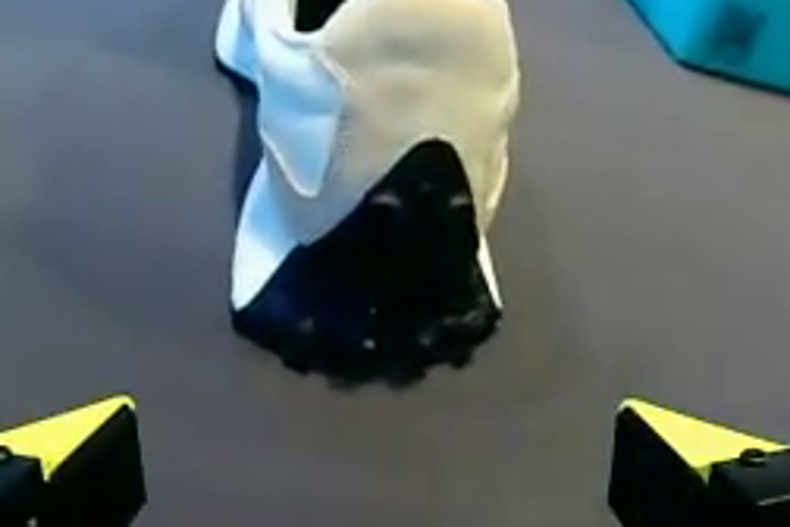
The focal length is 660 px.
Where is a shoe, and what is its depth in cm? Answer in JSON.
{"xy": [371, 42], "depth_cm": 16.3}
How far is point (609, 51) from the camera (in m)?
0.461
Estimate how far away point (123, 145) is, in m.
0.275
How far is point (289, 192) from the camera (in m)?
0.191
